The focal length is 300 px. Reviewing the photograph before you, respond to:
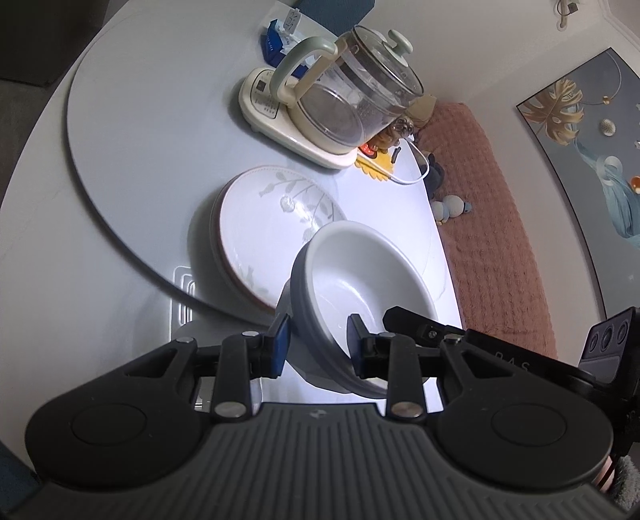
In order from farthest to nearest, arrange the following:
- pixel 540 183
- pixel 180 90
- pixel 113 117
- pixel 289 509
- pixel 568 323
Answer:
1. pixel 540 183
2. pixel 568 323
3. pixel 180 90
4. pixel 113 117
5. pixel 289 509

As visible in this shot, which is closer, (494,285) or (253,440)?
(253,440)

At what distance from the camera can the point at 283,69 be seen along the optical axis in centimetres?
35.9

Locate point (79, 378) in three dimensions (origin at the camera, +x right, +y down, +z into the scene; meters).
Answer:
(-0.228, 0.119, 0.198)

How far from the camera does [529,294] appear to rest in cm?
131.1

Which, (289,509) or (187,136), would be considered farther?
(187,136)

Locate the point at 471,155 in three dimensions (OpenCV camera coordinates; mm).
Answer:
(952, -617, 1650)

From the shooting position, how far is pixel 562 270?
1308 millimetres

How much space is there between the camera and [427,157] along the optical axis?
1599 mm

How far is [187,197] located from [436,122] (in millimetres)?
1958

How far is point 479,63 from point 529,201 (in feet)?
3.31

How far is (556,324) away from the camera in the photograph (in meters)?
1.28

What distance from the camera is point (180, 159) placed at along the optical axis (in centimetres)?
33.6

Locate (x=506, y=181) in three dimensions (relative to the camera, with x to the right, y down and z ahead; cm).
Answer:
(119.6, -46.1, 162.7)

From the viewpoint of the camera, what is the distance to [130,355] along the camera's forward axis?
242 mm

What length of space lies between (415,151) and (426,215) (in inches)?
11.00

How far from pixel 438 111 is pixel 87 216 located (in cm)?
213.6

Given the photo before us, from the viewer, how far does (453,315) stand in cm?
64.6

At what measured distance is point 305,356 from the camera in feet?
0.50

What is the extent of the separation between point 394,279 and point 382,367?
115 mm

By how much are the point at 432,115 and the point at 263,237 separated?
6.450 feet

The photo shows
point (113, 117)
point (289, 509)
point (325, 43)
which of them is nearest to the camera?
point (289, 509)

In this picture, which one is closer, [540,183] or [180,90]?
[180,90]
